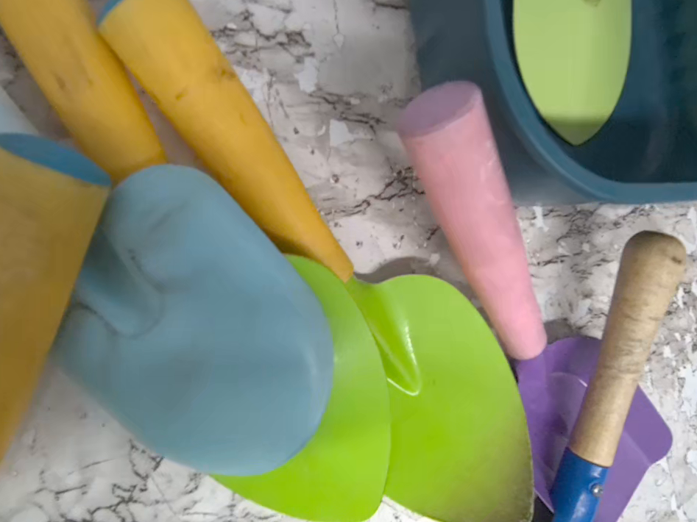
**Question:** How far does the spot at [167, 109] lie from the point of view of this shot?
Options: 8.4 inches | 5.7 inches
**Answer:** 5.7 inches

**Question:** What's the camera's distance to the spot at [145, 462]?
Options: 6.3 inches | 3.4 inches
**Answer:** 6.3 inches

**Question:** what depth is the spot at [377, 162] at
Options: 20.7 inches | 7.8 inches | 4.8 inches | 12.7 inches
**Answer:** 7.8 inches

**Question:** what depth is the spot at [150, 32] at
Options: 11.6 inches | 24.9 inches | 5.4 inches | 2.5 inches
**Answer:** 5.4 inches

